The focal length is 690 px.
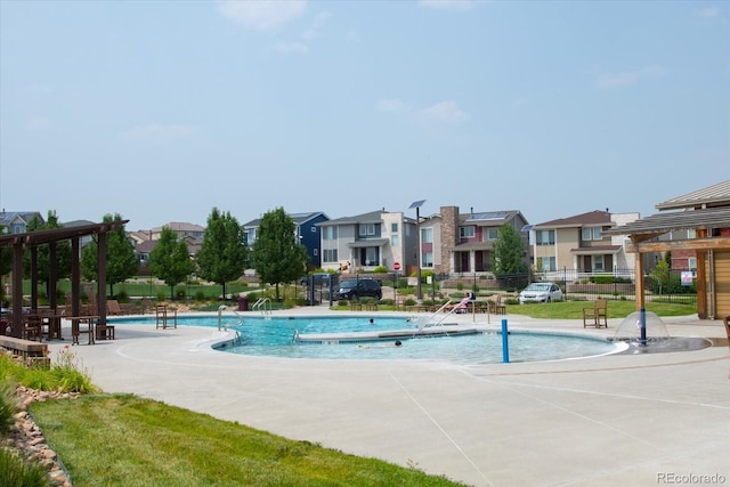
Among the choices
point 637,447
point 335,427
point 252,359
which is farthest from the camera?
point 252,359

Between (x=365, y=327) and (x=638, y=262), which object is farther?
(x=365, y=327)

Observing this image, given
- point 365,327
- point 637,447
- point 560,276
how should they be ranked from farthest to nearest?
point 560,276
point 365,327
point 637,447

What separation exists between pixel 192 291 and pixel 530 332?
39340 mm

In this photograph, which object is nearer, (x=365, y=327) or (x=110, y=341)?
(x=110, y=341)

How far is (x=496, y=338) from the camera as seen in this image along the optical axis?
2400 cm

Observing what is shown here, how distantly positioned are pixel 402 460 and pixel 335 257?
70137mm

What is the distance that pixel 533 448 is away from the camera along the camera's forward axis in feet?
22.9

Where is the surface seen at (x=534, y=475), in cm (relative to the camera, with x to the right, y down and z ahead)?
(150, 205, 611)

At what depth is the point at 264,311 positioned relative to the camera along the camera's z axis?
115 ft

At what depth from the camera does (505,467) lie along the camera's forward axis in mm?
6391

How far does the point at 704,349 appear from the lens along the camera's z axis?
15.9 m

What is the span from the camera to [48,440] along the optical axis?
695 centimetres

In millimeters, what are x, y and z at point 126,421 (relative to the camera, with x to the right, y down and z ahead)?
(-2817, 2097, 8156)

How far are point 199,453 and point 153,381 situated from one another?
5973 millimetres

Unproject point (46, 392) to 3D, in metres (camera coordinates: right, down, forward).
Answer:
(-4.49, 2.11, 9.75)

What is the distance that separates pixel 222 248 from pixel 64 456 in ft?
131

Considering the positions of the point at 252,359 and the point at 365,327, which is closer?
the point at 252,359

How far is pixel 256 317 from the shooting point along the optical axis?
34062 mm

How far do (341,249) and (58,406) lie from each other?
67.4m

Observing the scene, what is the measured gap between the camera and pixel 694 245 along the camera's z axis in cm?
2098

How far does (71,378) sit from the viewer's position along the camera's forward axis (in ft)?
33.9

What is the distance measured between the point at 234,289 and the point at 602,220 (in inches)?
1349
